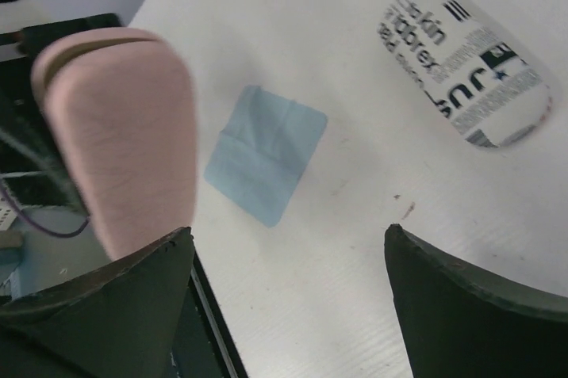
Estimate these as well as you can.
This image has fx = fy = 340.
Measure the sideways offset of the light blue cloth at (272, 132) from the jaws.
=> 0.020 m left
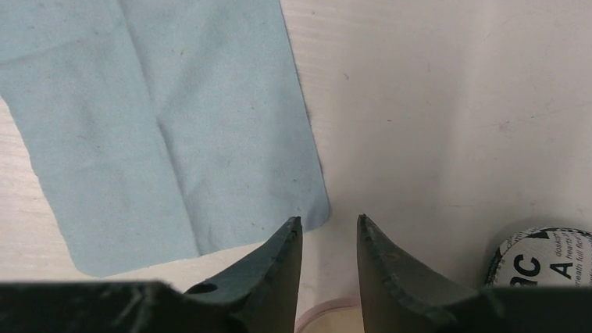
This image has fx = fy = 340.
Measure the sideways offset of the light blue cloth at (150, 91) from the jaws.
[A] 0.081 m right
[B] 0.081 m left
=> [B] 0.081 m left
